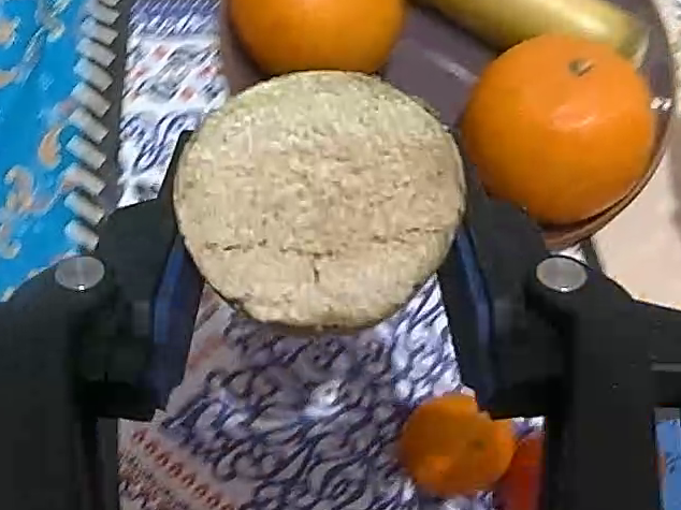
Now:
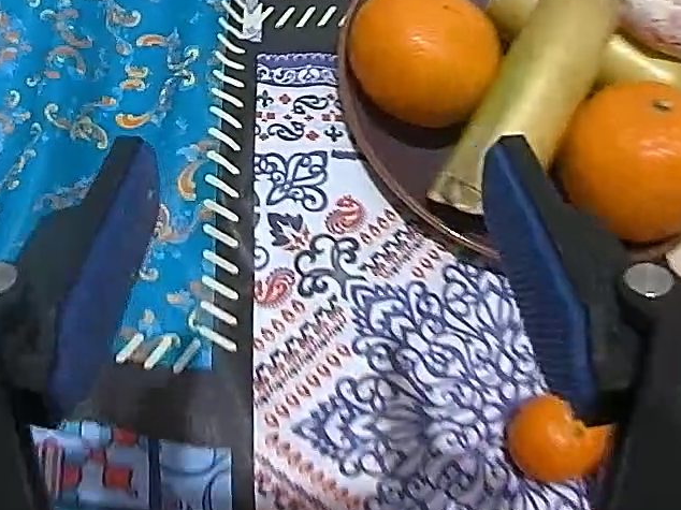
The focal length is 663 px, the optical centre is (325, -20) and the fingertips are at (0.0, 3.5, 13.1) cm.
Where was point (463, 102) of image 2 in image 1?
[355, 56]
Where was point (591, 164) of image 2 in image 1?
[501, 132]
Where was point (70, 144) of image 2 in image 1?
out of view
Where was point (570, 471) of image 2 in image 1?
[473, 480]
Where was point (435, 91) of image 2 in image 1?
[321, 44]
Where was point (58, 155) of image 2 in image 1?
out of view
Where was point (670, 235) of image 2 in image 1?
[593, 214]
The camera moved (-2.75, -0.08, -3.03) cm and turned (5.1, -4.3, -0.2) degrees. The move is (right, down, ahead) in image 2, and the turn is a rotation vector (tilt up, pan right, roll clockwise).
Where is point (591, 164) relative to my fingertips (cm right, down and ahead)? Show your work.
Same point in image 1: (501, 132)
Lens distortion: too large to triangulate
Estimated depth ≈ 22.5 cm
Right of the camera ≈ 9.9 cm
Down from the camera ≈ 6.8 cm
From the fingertips = (right, down, depth) - fingertips = (9.9, 6.8, 22.5) - (0.0, 3.5, 13.1) = (9.9, 3.3, 9.4) cm
Between the fingers? no
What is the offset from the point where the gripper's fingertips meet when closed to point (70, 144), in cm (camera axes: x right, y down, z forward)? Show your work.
Same point in image 1: out of view, so can't triangulate
Estimated depth ≈ 24.3 cm
Right of the camera ≈ -10.1 cm
Down from the camera ≈ 6.5 cm
From the fingertips = (right, down, depth) - fingertips = (-10.1, 6.5, 24.3) - (0.0, 3.5, 13.1) = (-10.1, 3.0, 11.2) cm
Between the fingers? no
